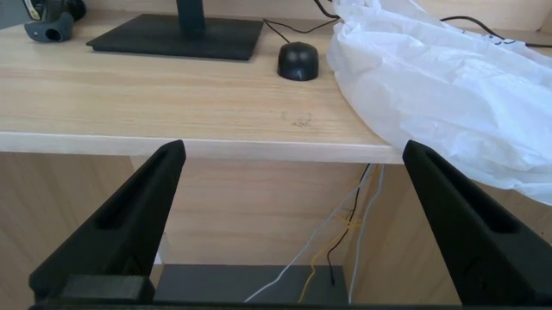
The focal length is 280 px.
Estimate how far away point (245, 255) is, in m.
1.051
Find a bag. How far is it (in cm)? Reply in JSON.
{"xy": [445, 86], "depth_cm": 18.9}
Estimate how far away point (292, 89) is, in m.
0.306
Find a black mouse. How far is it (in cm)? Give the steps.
Pixel: (297, 58)
Edge pixels: (279, 61), (317, 61)
Size in pixels = 317 - 279 = 38 px
Real size ~ 4.6 cm
Depth = focal length * real size / size in pixels = 280 * 4.6 / 38 = 33.9 cm
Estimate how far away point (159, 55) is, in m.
0.360
